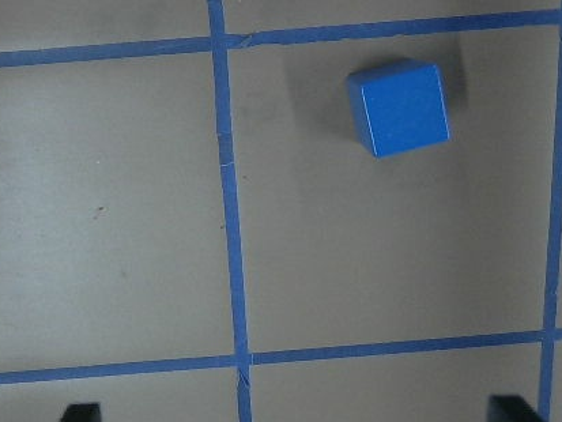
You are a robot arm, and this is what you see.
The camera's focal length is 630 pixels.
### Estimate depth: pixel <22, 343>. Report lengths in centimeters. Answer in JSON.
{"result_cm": 47.4}

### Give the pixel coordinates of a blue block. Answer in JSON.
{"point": [399, 109]}

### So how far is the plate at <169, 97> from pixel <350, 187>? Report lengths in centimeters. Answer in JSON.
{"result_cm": null}

